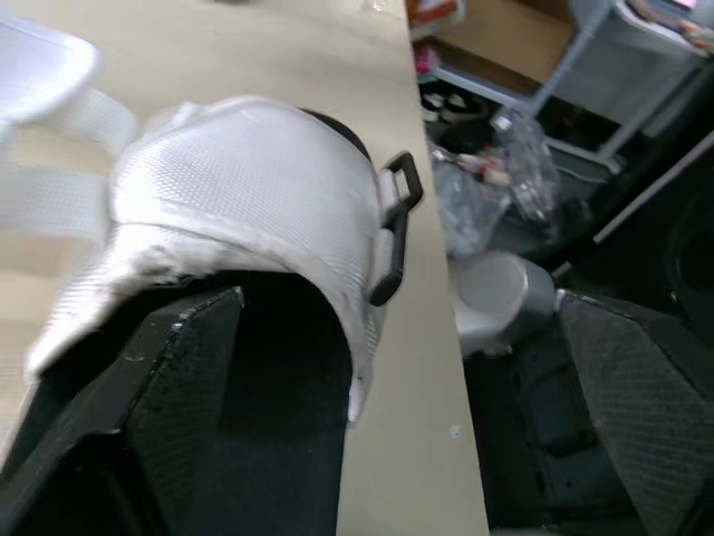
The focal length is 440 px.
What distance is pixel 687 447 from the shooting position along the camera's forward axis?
61mm

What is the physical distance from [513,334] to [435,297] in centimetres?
20.8

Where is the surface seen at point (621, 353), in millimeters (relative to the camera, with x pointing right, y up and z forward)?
(47, -16, 77)

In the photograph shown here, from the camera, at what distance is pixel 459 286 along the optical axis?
0.446 metres

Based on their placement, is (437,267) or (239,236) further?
(437,267)

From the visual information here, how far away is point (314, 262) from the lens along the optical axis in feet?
0.326

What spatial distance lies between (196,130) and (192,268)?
4.1 centimetres

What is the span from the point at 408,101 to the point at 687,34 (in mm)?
1535

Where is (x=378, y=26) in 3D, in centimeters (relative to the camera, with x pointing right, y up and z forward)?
(1.5, 21.1, 37.9)

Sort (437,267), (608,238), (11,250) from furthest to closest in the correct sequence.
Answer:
(608,238)
(437,267)
(11,250)

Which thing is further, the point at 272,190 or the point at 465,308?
the point at 465,308

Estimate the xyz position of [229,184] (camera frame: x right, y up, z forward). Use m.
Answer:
(-0.031, 0.019, 0.103)

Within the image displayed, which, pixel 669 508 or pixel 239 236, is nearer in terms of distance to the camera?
pixel 669 508

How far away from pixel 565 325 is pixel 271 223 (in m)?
0.072

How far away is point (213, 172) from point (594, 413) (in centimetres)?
9.8

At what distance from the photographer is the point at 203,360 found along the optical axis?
0.252 feet

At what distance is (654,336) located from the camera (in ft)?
0.232

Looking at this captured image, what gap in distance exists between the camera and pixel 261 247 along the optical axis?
0.097 metres

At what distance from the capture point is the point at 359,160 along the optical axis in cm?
15.5

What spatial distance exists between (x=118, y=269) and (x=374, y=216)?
0.244 feet

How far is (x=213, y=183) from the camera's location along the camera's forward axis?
0.101 metres

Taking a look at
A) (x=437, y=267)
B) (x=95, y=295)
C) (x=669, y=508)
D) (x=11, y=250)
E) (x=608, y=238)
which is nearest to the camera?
(x=669, y=508)

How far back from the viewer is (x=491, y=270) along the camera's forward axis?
42.2 cm
